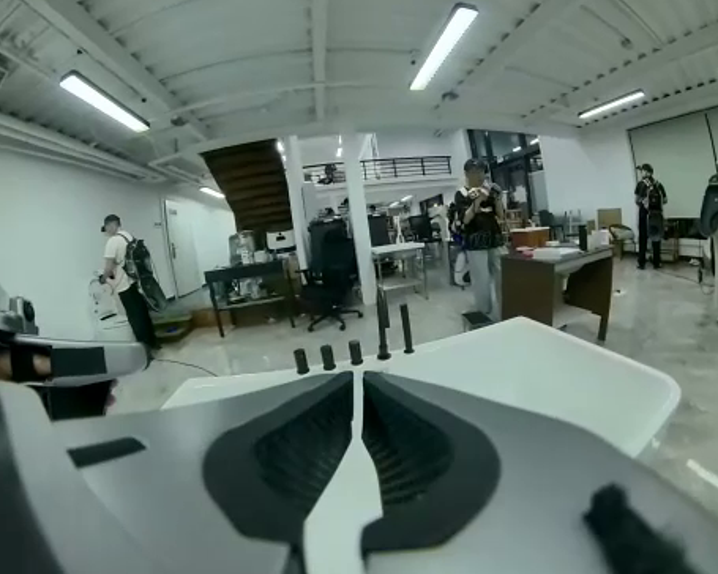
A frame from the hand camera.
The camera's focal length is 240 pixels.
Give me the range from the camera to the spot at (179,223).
roughly 423cm

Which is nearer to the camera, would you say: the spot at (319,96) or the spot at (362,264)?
the spot at (319,96)

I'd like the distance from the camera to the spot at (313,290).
roughly 298cm

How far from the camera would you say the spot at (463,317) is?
roughly 188cm

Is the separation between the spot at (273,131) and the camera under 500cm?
yes

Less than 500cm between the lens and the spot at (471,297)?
yes

